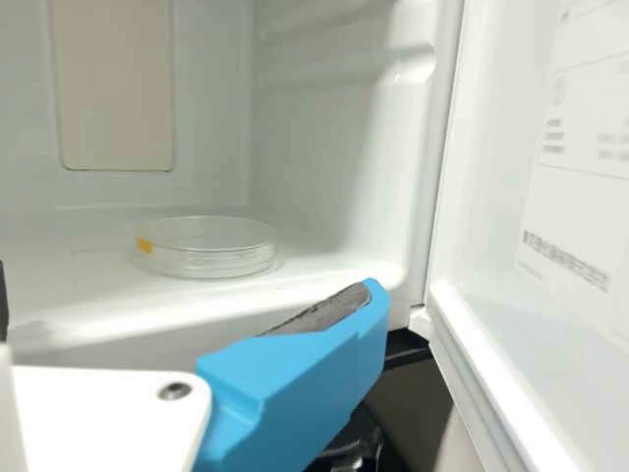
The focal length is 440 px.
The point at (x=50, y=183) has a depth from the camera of 404 millimeters.
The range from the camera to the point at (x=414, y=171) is 260 millimeters.
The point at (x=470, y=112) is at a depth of 246 millimeters.
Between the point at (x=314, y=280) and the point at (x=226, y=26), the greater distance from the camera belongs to the point at (x=226, y=26).
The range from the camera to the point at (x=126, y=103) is 411 millimeters.
